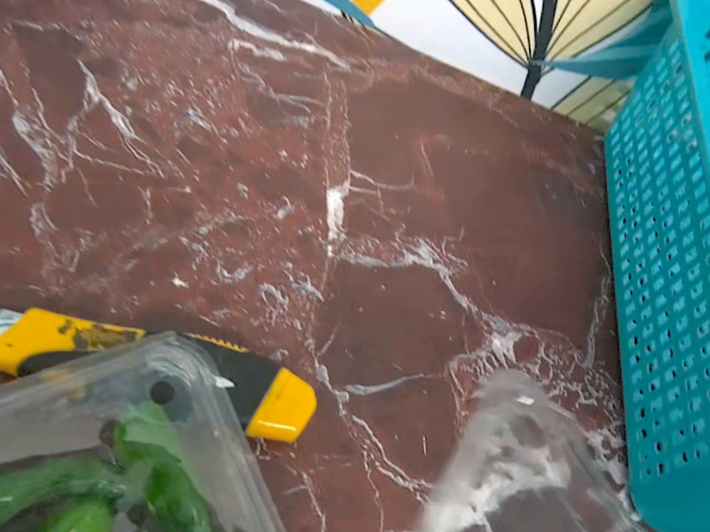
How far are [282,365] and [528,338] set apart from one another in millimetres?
164

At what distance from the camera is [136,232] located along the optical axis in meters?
0.286

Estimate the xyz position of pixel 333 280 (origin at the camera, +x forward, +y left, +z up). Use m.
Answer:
(0.321, 0.014, -0.008)

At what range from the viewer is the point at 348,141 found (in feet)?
1.229

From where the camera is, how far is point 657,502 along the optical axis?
31.0 cm

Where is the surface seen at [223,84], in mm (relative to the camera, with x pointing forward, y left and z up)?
(354, 82, 104)

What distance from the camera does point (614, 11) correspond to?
445 millimetres

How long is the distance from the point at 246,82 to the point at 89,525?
254 millimetres

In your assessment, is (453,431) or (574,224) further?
(574,224)

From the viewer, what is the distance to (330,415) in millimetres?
285

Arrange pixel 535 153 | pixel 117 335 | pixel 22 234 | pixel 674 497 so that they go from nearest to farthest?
pixel 117 335 < pixel 22 234 < pixel 674 497 < pixel 535 153

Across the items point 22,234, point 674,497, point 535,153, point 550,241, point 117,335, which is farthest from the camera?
point 535,153

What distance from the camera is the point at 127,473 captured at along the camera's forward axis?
20.6cm

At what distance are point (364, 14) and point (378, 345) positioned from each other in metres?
0.256

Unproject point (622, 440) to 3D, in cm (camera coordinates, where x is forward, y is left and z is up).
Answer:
(35.3, -15.0, -9.4)

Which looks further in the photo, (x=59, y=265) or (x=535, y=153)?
(x=535, y=153)

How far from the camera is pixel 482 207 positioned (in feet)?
1.303

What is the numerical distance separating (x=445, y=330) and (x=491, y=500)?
3.38 inches

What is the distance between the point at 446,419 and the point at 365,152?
0.530 feet

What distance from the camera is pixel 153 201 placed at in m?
0.297

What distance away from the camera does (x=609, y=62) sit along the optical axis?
1.563ft

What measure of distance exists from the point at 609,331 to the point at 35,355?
1.088 feet

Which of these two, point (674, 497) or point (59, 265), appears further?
point (674, 497)
